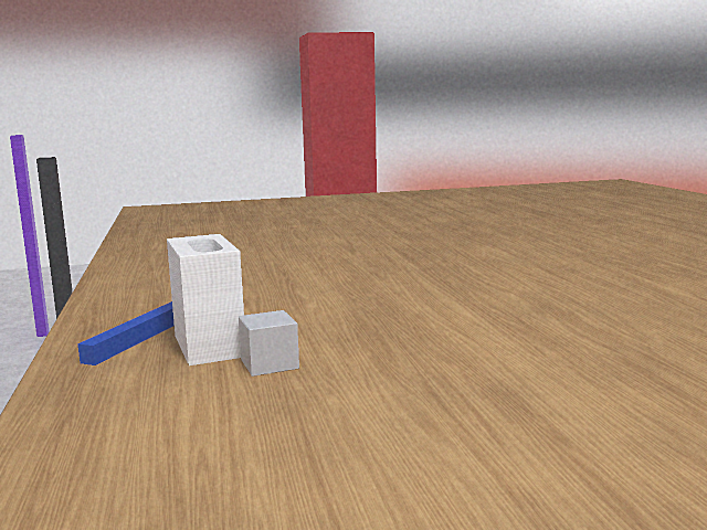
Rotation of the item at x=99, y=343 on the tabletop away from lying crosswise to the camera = 68 degrees
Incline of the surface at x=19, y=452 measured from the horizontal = 0 degrees
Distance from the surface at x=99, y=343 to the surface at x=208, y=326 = 8 centimeters
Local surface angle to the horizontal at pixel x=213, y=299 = 90 degrees
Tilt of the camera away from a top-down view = 77 degrees
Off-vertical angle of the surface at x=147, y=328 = 1 degree
